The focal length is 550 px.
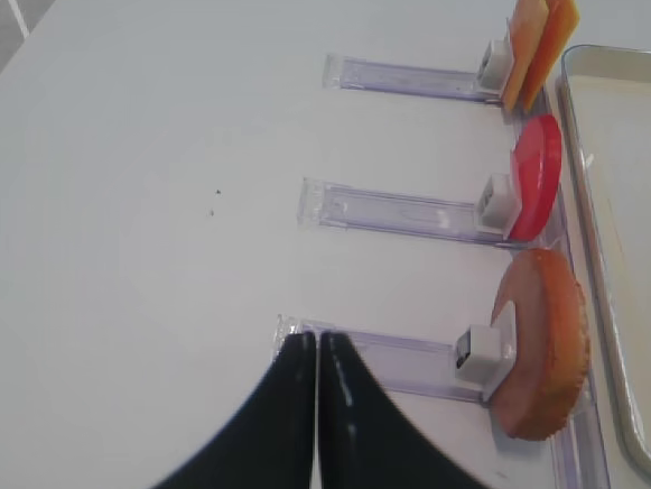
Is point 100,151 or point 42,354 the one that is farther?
point 100,151

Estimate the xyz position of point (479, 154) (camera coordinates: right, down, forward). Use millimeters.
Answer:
(112, -66, 404)

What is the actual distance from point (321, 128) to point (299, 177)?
5.2 cm

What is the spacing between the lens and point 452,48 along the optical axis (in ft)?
1.563

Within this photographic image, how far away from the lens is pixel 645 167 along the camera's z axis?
15.63 inches

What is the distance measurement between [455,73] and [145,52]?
0.861ft

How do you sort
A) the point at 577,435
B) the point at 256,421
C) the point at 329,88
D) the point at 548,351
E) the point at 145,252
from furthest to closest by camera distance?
the point at 329,88
the point at 145,252
the point at 577,435
the point at 548,351
the point at 256,421

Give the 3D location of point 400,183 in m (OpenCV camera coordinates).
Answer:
(0.053, -0.043, 0.387)

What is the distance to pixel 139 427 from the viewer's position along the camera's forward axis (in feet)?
0.947

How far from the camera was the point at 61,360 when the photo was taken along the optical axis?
0.307m

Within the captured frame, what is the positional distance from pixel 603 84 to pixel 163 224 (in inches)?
14.21

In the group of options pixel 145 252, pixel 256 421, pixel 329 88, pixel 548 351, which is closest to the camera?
pixel 256 421

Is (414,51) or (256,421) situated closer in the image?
(256,421)

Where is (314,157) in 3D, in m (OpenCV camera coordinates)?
(-0.008, -0.064, 0.399)

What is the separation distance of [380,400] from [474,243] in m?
0.285

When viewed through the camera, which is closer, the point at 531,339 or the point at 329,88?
the point at 531,339

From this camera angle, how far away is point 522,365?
0.840ft

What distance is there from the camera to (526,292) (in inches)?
10.45

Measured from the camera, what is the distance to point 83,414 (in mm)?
292

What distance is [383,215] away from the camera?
0.369 m

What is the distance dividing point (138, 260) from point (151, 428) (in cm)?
10.6

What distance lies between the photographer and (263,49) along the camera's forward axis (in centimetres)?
46.7

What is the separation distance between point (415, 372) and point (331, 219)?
115 mm
